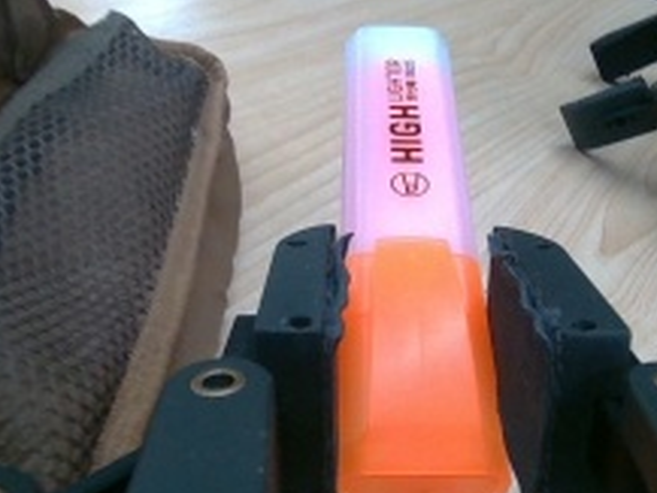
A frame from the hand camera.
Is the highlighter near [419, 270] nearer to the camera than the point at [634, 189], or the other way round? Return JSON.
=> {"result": "highlighter near [419, 270]"}
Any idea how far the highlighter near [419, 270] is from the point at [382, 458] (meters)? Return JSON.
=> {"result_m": 0.032}
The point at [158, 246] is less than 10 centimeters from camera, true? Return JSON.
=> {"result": false}
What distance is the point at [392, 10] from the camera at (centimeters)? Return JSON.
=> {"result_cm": 39.9}
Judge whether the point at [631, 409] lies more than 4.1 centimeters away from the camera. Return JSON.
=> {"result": true}
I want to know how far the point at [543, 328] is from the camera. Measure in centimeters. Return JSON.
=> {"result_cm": 8.1}
